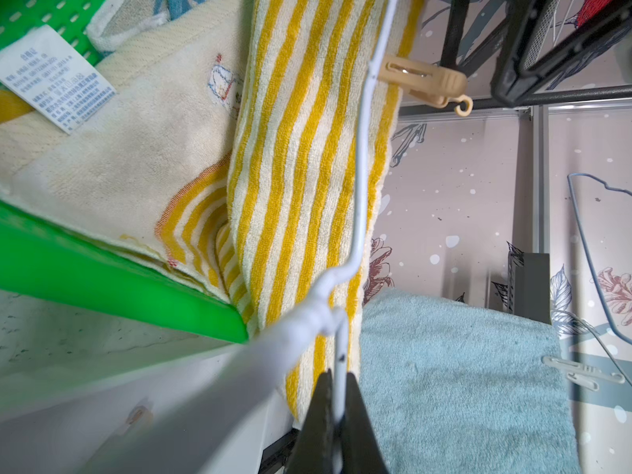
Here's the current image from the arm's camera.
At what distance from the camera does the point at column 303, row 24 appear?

Close to 168 millimeters.

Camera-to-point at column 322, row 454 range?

It's roughly 62 millimeters from the lens.

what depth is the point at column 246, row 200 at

Roughly 173 millimeters.

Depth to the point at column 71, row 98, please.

Depth: 151 millimeters.

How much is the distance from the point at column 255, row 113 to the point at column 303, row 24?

Around 60 millimeters, point to point.

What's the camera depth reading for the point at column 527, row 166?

Maybe 610 millimeters.

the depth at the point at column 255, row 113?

The point at column 255, row 113 sits about 176 millimeters away.

